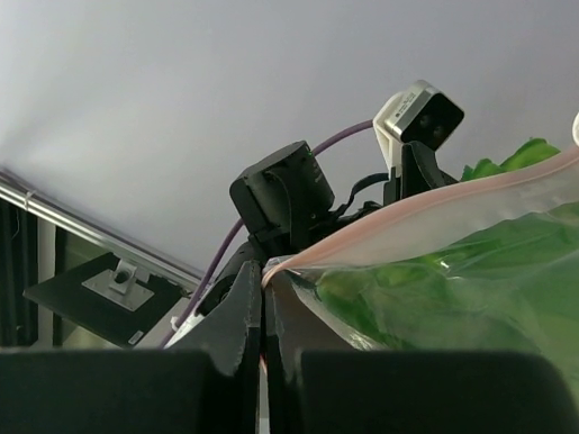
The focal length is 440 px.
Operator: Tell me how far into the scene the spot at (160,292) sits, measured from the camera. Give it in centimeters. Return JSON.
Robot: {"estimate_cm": 88.4}
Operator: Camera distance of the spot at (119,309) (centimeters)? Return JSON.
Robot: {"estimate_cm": 79.8}
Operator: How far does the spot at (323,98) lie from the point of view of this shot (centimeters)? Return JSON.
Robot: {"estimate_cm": 57.0}
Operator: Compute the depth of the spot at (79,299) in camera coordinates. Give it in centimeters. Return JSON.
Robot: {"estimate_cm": 77.5}
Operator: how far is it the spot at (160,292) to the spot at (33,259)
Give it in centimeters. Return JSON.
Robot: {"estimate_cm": 204.1}
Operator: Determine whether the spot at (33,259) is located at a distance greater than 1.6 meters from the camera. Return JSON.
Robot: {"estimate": true}
